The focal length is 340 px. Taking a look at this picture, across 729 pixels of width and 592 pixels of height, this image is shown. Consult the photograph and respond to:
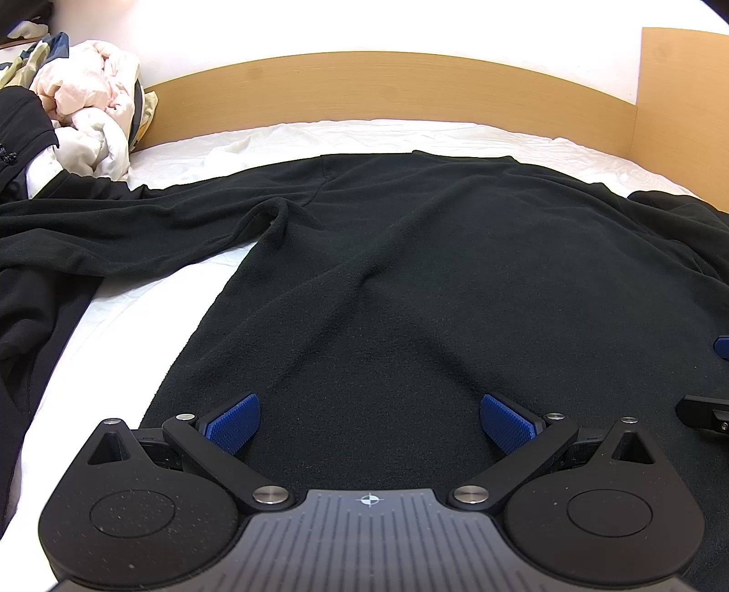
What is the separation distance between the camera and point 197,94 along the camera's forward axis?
791mm

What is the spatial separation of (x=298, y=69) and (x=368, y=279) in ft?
2.935

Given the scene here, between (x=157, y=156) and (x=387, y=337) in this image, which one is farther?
(x=157, y=156)

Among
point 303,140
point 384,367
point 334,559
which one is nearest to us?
point 334,559

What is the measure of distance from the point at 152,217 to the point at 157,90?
92.0cm

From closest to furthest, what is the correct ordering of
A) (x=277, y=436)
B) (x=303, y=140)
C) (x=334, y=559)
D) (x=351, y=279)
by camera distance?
(x=334, y=559) → (x=277, y=436) → (x=351, y=279) → (x=303, y=140)

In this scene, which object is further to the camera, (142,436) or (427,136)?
(427,136)

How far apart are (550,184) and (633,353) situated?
0.308 m

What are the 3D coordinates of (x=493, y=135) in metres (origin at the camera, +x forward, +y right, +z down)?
(0.749, 0.313, -0.450)

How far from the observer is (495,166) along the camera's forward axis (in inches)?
17.40

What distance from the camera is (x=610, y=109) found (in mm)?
754

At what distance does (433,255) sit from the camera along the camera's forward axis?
24.4 centimetres

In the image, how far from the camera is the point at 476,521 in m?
0.054

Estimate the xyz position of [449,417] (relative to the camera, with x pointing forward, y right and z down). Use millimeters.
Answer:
(141, 34, 47)

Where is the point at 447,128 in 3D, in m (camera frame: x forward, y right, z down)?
(0.757, 0.192, -0.461)

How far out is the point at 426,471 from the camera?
0.124 metres

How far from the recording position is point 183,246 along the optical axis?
0.858 feet

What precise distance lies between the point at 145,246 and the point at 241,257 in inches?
4.04

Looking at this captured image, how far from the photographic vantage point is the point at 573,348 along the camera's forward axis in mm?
167

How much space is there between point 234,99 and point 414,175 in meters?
0.772

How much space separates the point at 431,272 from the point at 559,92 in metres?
0.990

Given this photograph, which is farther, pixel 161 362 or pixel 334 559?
pixel 161 362

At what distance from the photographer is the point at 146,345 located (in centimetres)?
17.3
